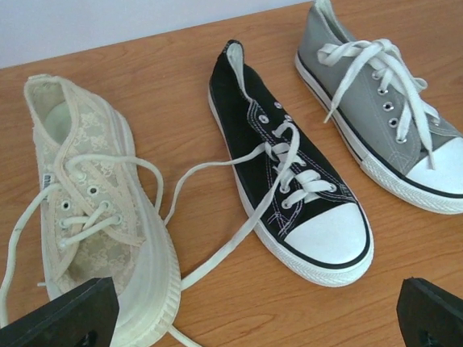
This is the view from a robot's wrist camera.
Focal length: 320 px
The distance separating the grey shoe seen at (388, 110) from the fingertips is 251 millimetres.
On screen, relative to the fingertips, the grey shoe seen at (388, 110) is higher.
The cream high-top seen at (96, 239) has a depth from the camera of 240 millimetres.
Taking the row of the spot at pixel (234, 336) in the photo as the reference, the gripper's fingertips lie above it.
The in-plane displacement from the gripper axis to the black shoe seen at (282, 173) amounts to 21 millimetres right and 30 millimetres down.
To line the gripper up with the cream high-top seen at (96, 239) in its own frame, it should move 123 millimetres left and 68 millimetres down.
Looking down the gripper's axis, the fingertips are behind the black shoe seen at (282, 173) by 167 millimetres.
